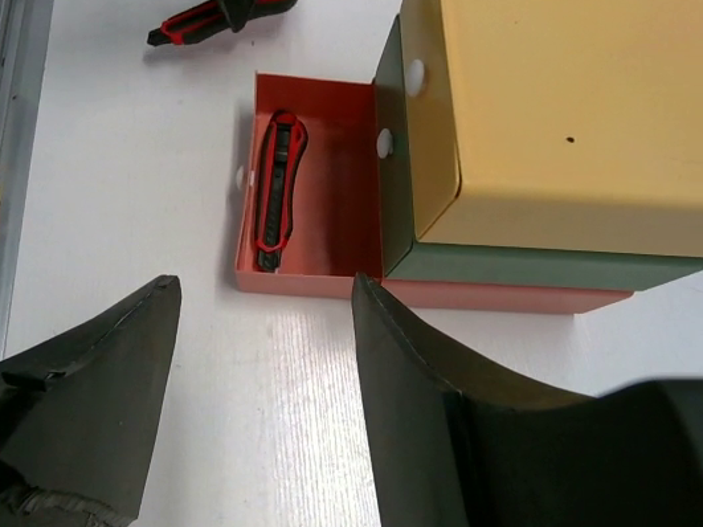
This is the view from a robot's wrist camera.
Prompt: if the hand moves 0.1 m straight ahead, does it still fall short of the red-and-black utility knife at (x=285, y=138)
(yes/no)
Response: yes

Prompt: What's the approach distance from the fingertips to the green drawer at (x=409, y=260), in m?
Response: 0.11 m

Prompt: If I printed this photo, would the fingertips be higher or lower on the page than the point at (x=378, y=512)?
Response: higher

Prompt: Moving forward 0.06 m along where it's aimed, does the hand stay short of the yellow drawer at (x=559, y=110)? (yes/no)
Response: yes

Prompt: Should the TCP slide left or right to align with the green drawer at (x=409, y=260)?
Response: right

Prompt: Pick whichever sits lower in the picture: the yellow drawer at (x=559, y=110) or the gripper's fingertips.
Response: the gripper's fingertips

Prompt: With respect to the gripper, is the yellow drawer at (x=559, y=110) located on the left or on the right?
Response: right

